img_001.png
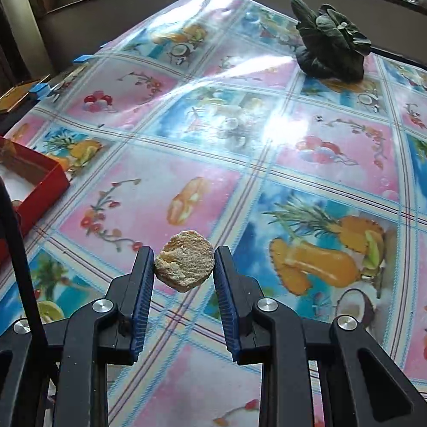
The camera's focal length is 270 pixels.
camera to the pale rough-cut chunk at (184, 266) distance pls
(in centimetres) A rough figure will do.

12

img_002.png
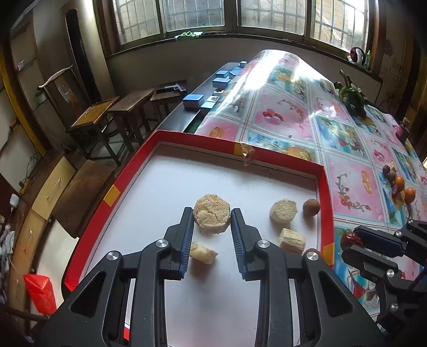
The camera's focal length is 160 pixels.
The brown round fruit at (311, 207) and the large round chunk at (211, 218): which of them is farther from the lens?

brown round fruit

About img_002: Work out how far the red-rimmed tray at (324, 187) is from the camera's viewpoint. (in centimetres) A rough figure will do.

18

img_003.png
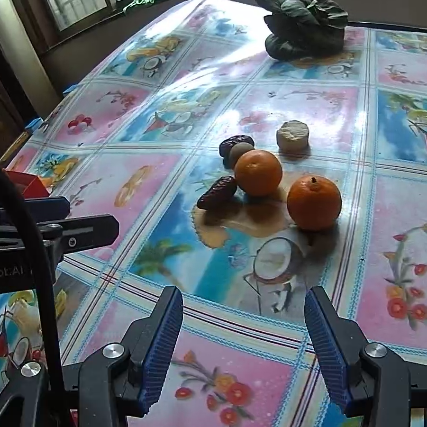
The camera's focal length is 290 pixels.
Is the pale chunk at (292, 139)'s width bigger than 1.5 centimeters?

yes

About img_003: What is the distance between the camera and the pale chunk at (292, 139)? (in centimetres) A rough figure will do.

23

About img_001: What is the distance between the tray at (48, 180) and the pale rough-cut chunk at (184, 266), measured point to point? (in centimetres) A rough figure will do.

18

